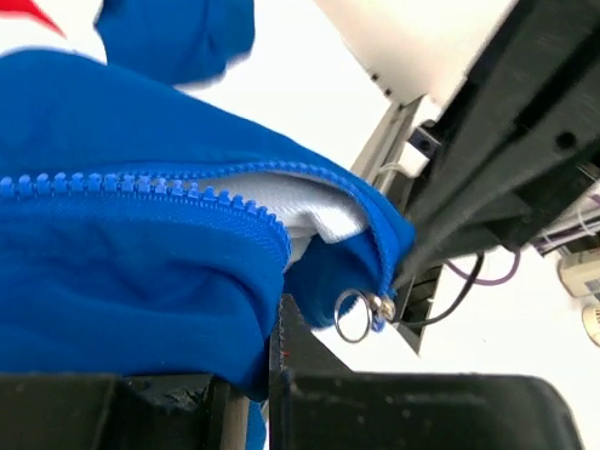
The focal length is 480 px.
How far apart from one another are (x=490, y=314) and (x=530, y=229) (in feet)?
1.45

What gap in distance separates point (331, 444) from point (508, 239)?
0.21 m

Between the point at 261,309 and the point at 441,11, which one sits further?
the point at 441,11

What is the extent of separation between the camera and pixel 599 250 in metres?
0.76

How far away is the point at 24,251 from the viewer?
10.6cm

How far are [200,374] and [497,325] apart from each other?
2.014 ft

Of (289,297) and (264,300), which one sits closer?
(264,300)

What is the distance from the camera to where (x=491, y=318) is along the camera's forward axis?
61.6 centimetres

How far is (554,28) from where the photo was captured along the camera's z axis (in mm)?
176

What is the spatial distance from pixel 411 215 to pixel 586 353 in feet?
2.38

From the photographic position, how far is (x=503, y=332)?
0.62 meters

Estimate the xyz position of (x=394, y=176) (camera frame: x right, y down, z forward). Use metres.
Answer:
(0.116, -0.059, 0.595)

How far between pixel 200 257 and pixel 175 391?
0.04m

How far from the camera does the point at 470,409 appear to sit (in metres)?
0.03

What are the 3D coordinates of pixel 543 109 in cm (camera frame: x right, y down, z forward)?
(9.0, -4.3, 18.1)

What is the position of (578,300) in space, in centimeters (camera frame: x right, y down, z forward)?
(46.8, 12.7, 80.7)

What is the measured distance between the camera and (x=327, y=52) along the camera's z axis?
626mm

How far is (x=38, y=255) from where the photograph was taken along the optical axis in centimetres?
10.6

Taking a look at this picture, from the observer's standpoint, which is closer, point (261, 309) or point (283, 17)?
point (261, 309)

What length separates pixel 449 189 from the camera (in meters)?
0.18

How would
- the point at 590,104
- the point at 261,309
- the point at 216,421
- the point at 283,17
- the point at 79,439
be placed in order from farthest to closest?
the point at 283,17 → the point at 590,104 → the point at 261,309 → the point at 216,421 → the point at 79,439

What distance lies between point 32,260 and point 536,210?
19.7cm

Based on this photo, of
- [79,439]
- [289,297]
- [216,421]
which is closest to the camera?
[79,439]
